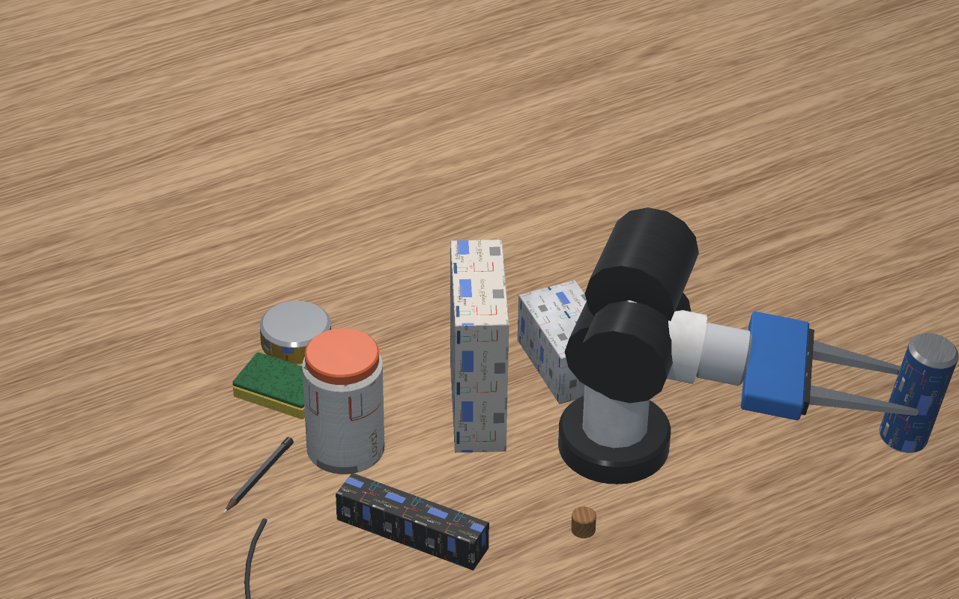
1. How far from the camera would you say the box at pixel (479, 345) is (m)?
2.50 metres.
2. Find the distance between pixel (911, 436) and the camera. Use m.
2.42 metres.
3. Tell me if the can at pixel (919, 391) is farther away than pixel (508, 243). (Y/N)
N.
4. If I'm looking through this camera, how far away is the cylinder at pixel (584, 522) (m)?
2.48 metres.
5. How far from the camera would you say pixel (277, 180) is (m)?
2.99 metres.
